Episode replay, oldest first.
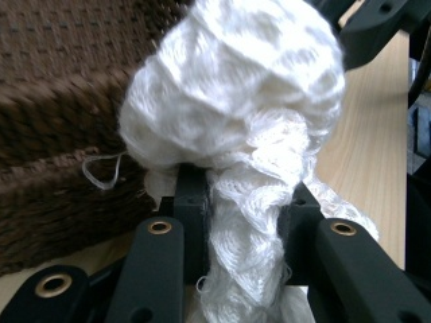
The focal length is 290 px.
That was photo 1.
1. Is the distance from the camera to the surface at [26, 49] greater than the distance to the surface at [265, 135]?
Yes
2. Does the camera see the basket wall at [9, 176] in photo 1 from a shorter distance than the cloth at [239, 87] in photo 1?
No
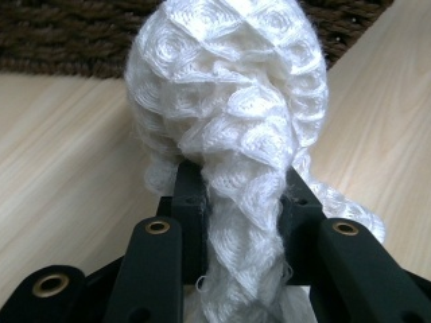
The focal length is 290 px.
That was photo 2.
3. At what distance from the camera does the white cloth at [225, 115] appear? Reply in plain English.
In this image, the depth of the white cloth at [225, 115] is roughly 7.5 centimeters.
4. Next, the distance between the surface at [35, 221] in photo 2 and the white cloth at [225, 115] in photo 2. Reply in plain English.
The surface at [35, 221] in photo 2 and the white cloth at [225, 115] in photo 2 sit about 9.9 centimeters from each other.
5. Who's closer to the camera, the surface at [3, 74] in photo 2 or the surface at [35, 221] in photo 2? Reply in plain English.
Out of the surface at [3, 74] in photo 2 and the surface at [35, 221] in photo 2, closest to the camera is the surface at [35, 221] in photo 2.
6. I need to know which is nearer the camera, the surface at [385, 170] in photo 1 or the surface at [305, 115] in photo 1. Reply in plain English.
Looking at the surface at [385, 170] in photo 1 and the surface at [305, 115] in photo 1, what sits nearer the lens is the surface at [305, 115] in photo 1.
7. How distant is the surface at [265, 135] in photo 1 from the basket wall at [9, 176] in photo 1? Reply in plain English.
The 3D distance between the basket wall at [9, 176] in photo 1 and the surface at [265, 135] in photo 1 comes to 9.0 centimeters.
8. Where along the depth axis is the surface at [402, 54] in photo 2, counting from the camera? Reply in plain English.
The surface at [402, 54] in photo 2 appears at a camera distance of 21.8 centimeters.
